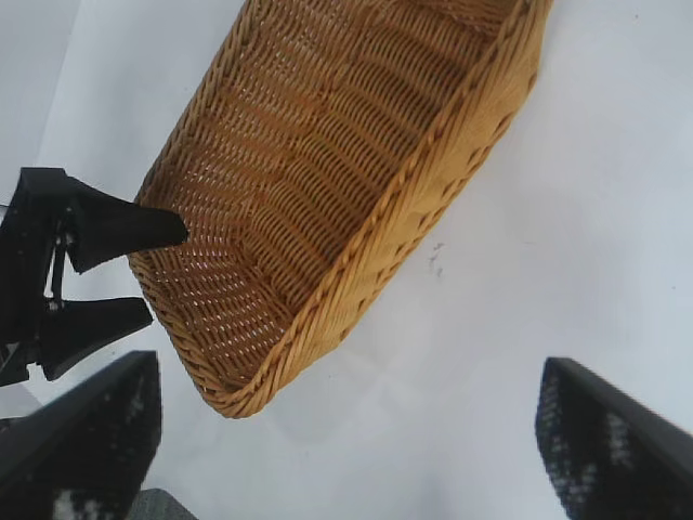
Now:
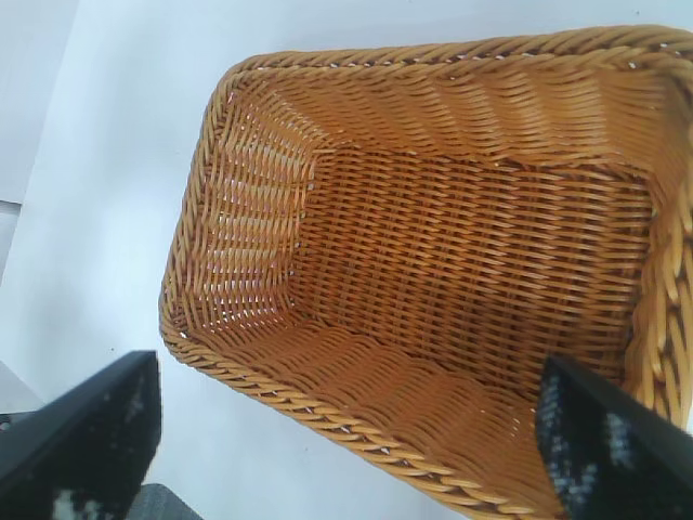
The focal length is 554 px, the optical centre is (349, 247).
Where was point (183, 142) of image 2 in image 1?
hidden
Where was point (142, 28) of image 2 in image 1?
[138, 32]
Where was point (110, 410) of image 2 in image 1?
on the gripper
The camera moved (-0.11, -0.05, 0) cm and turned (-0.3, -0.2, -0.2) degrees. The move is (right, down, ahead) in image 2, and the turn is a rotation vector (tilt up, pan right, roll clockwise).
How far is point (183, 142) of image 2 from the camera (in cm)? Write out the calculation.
Same point in image 1: hidden, so can't triangulate
Depth ~ 49.5 cm
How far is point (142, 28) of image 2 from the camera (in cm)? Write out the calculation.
Same point in image 1: (138, 32)
Lens distortion: small
With the camera's turn undone = (138, 32) rotated by (0.3, 0.2, 0.2) degrees = (141, 28)
Disparity in x = 141 - 142 = -1 px, too small to triangulate
Depth ~ 57.0 cm
